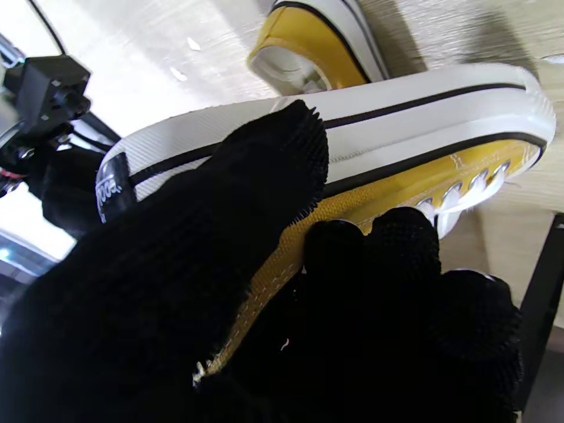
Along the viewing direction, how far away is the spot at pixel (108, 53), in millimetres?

500 millimetres from the camera.

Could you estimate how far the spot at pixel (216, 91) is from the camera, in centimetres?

The spot at pixel (216, 91) sits about 40.7 centimetres away.

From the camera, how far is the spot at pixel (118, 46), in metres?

It's 0.462 metres away.

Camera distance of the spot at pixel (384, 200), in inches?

5.2 inches.

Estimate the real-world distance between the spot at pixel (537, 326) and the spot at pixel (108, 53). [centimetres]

Around 60.9 centimetres, point to point.

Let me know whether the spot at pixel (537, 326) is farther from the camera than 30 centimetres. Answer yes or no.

No

